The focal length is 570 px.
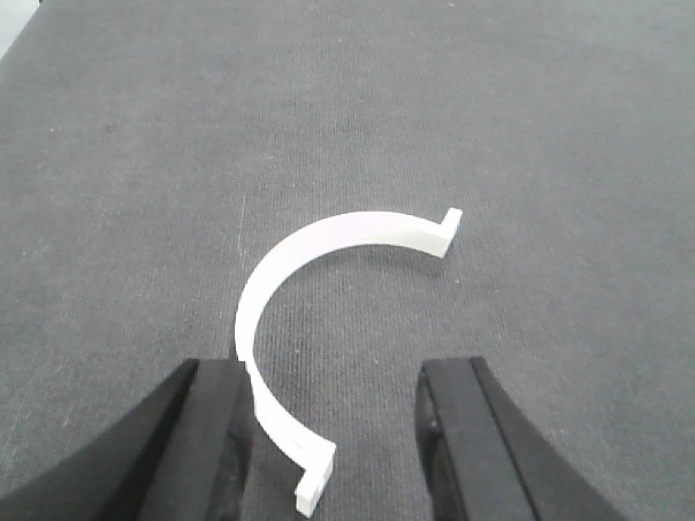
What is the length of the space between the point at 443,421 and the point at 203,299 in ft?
0.89

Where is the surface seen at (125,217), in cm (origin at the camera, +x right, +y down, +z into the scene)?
(-14.9, -2.9, 37.9)

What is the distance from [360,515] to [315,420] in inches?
1.95

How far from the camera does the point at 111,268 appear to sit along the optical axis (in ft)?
1.15

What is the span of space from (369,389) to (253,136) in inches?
9.02

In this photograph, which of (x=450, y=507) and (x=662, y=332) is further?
(x=662, y=332)

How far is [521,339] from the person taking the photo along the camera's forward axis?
1.090ft

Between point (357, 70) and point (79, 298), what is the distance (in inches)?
12.13

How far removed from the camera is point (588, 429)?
0.983ft

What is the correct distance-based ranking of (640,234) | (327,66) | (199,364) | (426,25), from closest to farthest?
(199,364) → (640,234) → (327,66) → (426,25)

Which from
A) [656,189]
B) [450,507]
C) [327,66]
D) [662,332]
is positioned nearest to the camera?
[450,507]

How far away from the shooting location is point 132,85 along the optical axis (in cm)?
48.0

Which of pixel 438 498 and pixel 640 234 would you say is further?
pixel 640 234

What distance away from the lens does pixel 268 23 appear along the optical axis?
1.824ft

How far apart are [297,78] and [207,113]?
8.9 centimetres

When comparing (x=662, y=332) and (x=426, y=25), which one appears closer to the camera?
(x=662, y=332)

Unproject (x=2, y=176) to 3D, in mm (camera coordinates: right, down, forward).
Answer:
(-246, -60, 400)

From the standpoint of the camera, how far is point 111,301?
1.096ft

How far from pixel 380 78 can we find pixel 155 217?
0.784 ft

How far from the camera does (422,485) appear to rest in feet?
0.91

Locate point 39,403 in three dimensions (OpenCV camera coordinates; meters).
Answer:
(-0.157, 0.073, 0.292)

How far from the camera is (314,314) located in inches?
13.24

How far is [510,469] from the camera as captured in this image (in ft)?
0.25
